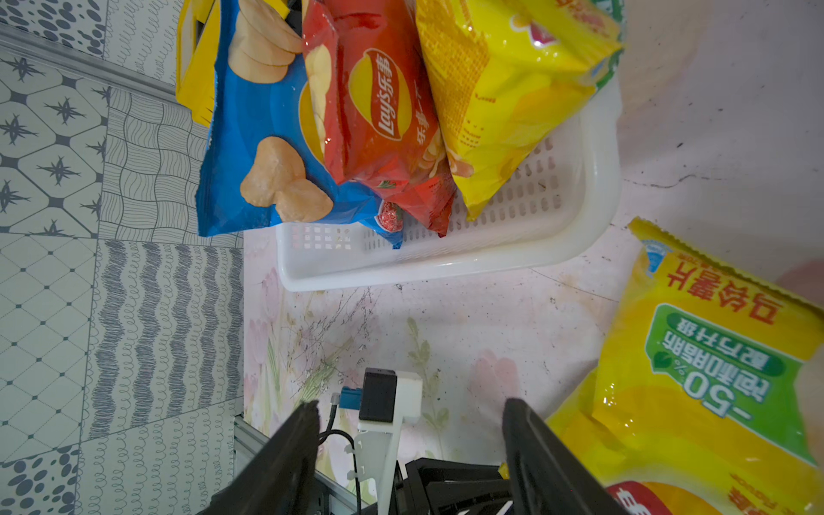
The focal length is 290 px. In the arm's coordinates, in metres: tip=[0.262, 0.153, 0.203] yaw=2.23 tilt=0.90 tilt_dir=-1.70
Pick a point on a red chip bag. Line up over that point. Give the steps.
Red chip bag: at (373, 108)
Going straight down, the gripper lands at: (563, 343)
Gap right in the picture: about -0.033 m
Gap up in the picture: about 0.119 m
Picture right, in the arm's axes = (cos(yaw), sin(yaw)) = (cos(2.23), sin(2.23)) = (-0.612, 0.790)
Picture up, in the arm's axes = (-sin(yaw), cos(yaw)) = (-0.790, -0.612)
Move = gap right * picture right + gap up * picture up = -0.033 * (-0.612, 0.790) + 0.119 * (-0.790, -0.612) = (-0.074, -0.099) m
New position = tip + move = (0.262, 0.153) + (-0.074, -0.099) = (0.188, 0.054) m
Distance to move = sqrt((-0.074)^2 + (-0.099)^2) = 0.124 m
Lined up already (within 0.02 m)? 0.124 >= 0.02, so no
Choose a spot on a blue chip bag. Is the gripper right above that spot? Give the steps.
Blue chip bag: at (259, 111)
Going straight down, the gripper lands at: (563, 343)
Gap right in the picture: about -0.133 m
Gap up in the picture: about 0.150 m
Picture right, in the arm's axes = (cos(yaw), sin(yaw)) = (cos(2.23), sin(2.23)) = (-0.612, 0.790)
Picture up, in the arm's axes = (-sin(yaw), cos(yaw)) = (-0.790, -0.612)
Move = gap right * picture right + gap up * picture up = -0.133 * (-0.612, 0.790) + 0.150 * (-0.790, -0.612) = (-0.037, -0.197) m
New position = tip + move = (0.262, 0.153) + (-0.037, -0.197) = (0.225, -0.044) m
Distance to move = sqrt((-0.037)^2 + (-0.197)^2) = 0.200 m
Lined up (within 0.02 m)? 0.200 >= 0.02, so no
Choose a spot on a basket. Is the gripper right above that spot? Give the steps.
Basket: at (550, 211)
Going straight down, the gripper lands at: (563, 343)
Gap right in the picture: about -0.004 m
Gap up in the picture: about 0.103 m
Picture right, in the arm's axes = (cos(yaw), sin(yaw)) = (cos(2.23), sin(2.23)) = (-0.612, 0.790)
Picture up, in the arm's axes = (-sin(yaw), cos(yaw)) = (-0.790, -0.612)
Move = gap right * picture right + gap up * picture up = -0.004 * (-0.612, 0.790) + 0.103 * (-0.790, -0.612) = (-0.079, -0.066) m
New position = tip + move = (0.262, 0.153) + (-0.079, -0.066) = (0.183, 0.087) m
Distance to move = sqrt((-0.079)^2 + (-0.066)^2) = 0.103 m
Lined up (within 0.02 m)? 0.103 >= 0.02, so no
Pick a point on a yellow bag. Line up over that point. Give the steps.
Yellow bag: at (516, 58)
Going straight down, the gripper lands at: (563, 343)
Gap right in the picture: about 0.033 m (as if seen from straight overhead; perspective puts the point's pixel left of the landing spot)
Gap up in the picture: about 0.112 m
Picture right, in the arm's axes = (cos(yaw), sin(yaw)) = (cos(2.23), sin(2.23)) = (-0.612, 0.790)
Picture up, in the arm's axes = (-sin(yaw), cos(yaw)) = (-0.790, -0.612)
Move = gap right * picture right + gap up * picture up = 0.033 * (-0.612, 0.790) + 0.112 * (-0.790, -0.612) = (-0.109, -0.042) m
New position = tip + move = (0.262, 0.153) + (-0.109, -0.042) = (0.153, 0.111) m
Distance to move = sqrt((-0.109)^2 + (-0.042)^2) = 0.117 m
Lined up already (within 0.02 m)? 0.117 >= 0.02, so no
